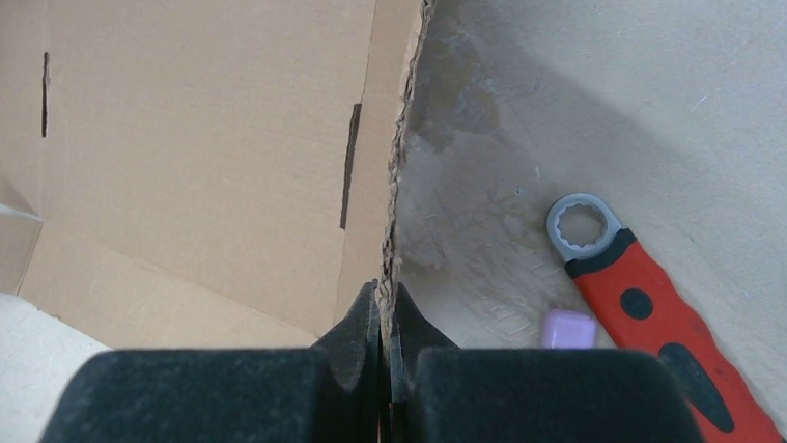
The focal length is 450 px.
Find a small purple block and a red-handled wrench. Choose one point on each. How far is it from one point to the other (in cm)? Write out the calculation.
Small purple block: pixel (567, 326), depth ≈ 20.5 cm
Red-handled wrench: pixel (652, 324), depth ≈ 19.5 cm
Difference in the image plane ≈ 3.4 cm
Depth difference = 20.5 - 19.5 = 1.0 cm
Total distance = sqrt(difference in the image plane^2 + depth difference^2) = sqrt(3.4^2 + 1.0^2) = 3.5 cm
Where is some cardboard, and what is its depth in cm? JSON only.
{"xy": [176, 63], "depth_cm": 26.9}
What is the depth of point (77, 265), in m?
0.310
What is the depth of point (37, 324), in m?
0.333
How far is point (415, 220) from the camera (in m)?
0.245
